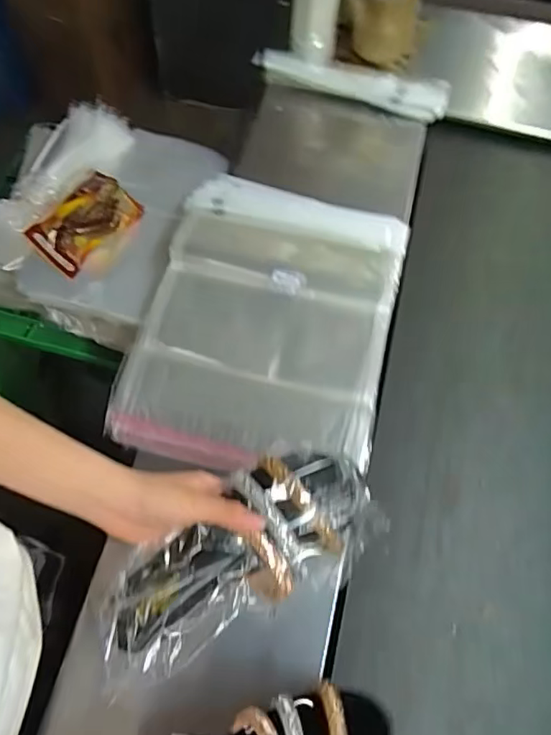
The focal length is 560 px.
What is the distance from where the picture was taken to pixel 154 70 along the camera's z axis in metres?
1.746

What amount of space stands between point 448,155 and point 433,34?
271 millimetres

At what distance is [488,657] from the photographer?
1.847ft

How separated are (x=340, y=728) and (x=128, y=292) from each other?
510mm

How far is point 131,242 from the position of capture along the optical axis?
730 millimetres

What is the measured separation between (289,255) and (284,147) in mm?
319

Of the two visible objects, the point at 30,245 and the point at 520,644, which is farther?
the point at 30,245

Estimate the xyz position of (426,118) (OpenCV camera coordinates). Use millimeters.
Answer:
(215, -357, 812)

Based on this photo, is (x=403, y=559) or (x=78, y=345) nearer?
(x=403, y=559)

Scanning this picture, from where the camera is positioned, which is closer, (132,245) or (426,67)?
(132,245)

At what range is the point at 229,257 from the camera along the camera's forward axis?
68.8cm

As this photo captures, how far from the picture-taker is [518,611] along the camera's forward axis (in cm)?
58.3

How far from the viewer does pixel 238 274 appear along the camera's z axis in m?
0.680

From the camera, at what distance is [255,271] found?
2.226ft

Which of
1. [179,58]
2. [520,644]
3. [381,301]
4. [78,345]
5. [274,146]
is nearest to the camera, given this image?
[520,644]

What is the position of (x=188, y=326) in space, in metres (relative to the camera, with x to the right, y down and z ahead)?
(-0.103, -0.048, 0.659)

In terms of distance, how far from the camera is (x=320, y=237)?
0.698m

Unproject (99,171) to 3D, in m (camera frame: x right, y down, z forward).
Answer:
(-0.248, -0.277, 0.778)

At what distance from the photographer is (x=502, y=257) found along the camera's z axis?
771mm

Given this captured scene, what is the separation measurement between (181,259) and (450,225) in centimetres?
36.6

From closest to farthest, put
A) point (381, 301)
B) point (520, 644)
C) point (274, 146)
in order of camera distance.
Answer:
point (520, 644)
point (381, 301)
point (274, 146)

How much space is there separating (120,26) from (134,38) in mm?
50

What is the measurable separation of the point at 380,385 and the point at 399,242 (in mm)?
197
